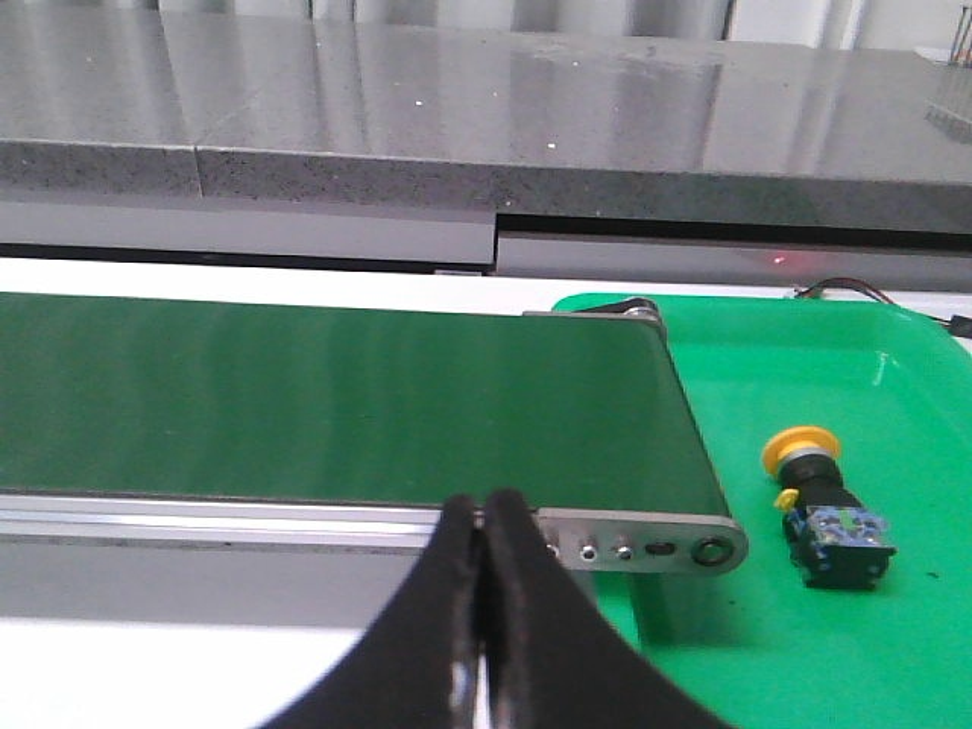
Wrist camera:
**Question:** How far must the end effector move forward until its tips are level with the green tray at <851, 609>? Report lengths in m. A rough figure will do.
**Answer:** 0.18 m.

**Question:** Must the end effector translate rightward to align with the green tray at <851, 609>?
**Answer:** Yes.

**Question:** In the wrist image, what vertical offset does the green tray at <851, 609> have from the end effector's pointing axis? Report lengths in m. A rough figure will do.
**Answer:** Down: 0.16 m.

